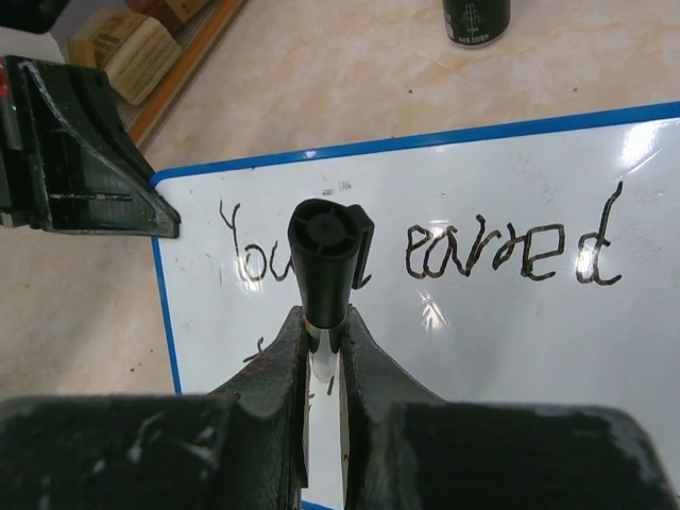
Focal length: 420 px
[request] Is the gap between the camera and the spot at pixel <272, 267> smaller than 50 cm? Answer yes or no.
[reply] yes
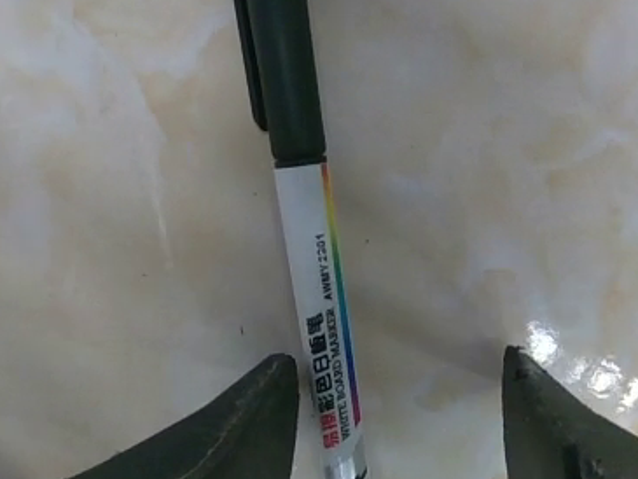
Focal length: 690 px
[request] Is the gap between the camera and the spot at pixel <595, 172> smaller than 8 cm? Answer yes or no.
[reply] no
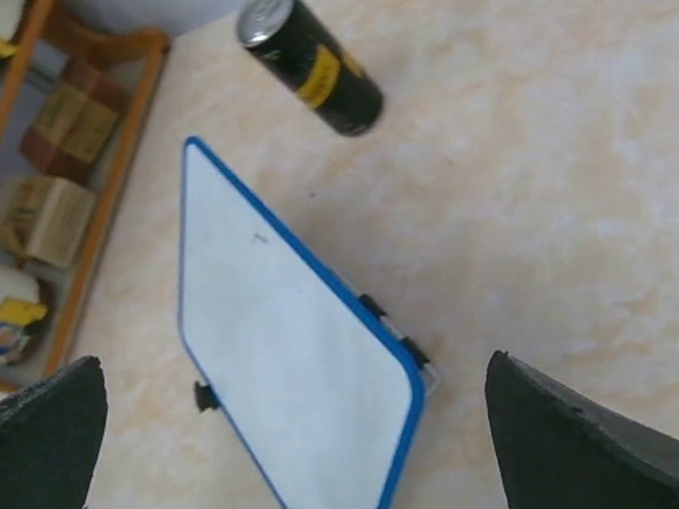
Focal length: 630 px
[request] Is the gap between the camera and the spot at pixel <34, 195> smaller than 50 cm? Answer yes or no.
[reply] no
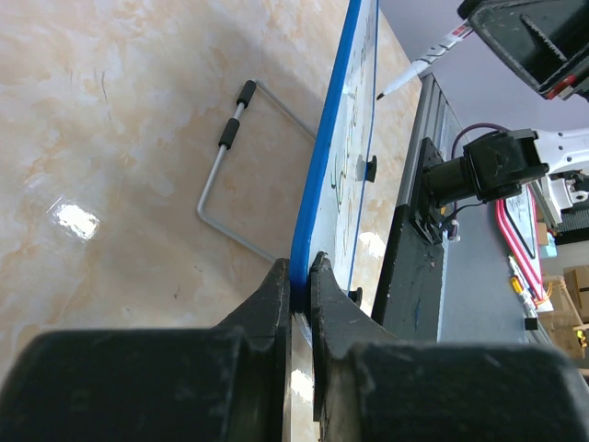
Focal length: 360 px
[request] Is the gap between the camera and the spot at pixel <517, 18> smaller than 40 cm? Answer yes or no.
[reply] yes
